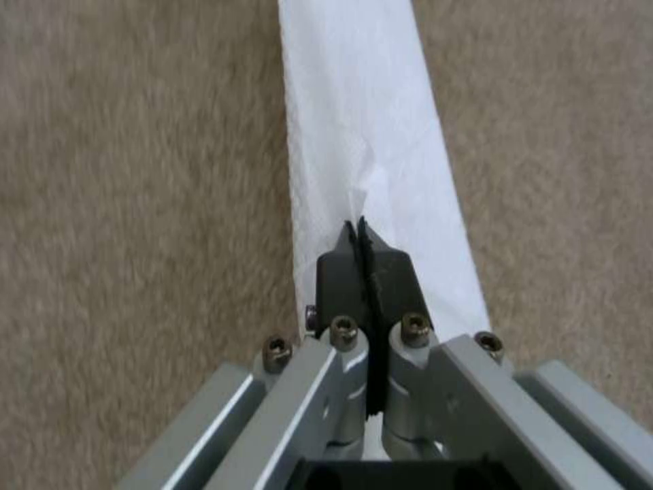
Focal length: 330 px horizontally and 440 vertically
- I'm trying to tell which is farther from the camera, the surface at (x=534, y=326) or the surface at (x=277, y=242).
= surface at (x=534, y=326)
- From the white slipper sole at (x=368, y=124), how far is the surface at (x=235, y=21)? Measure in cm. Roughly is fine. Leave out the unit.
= 8
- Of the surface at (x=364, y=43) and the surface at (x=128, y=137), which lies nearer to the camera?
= surface at (x=128, y=137)
